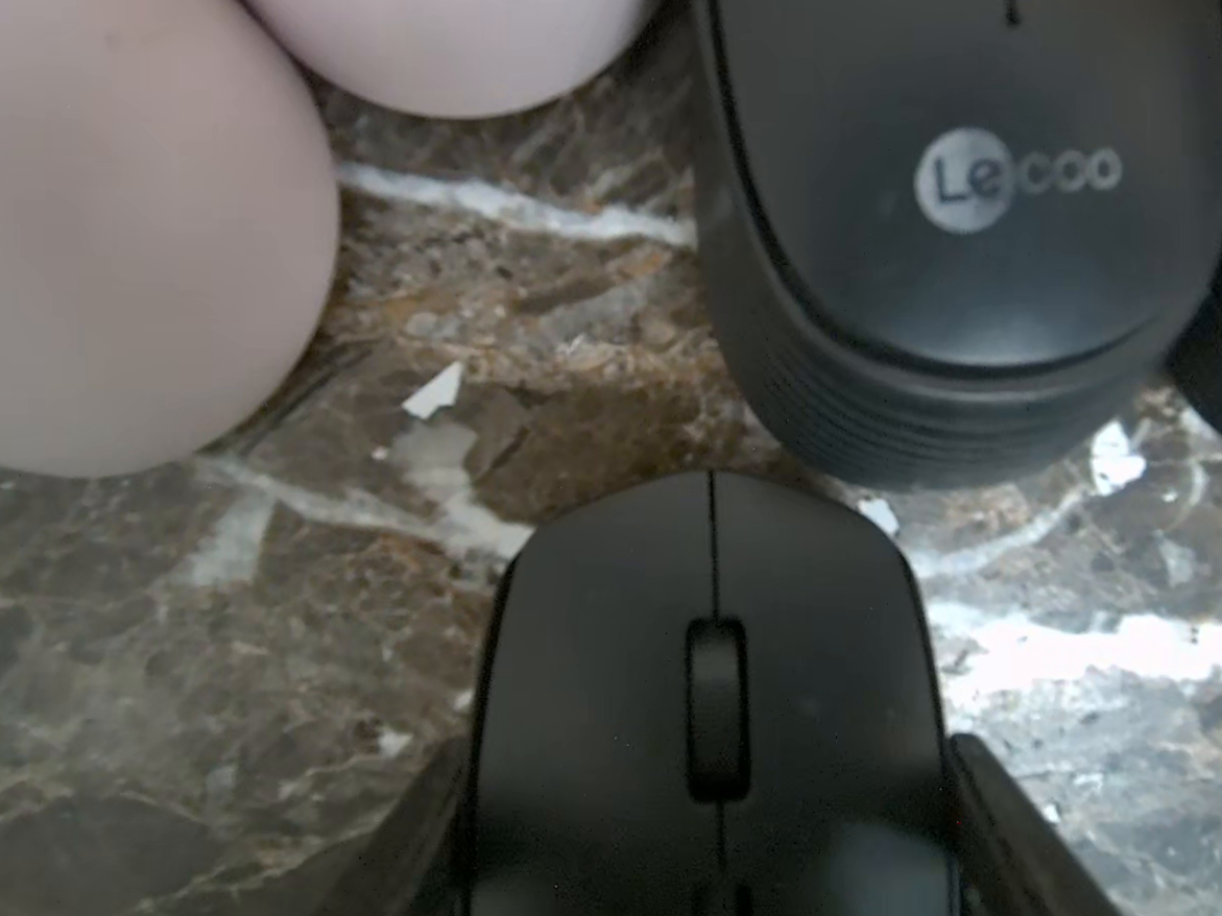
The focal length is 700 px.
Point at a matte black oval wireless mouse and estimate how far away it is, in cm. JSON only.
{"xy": [709, 810], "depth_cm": 7.7}
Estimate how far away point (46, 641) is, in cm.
9.2
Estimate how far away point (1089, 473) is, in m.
0.103
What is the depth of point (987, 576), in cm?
10.2
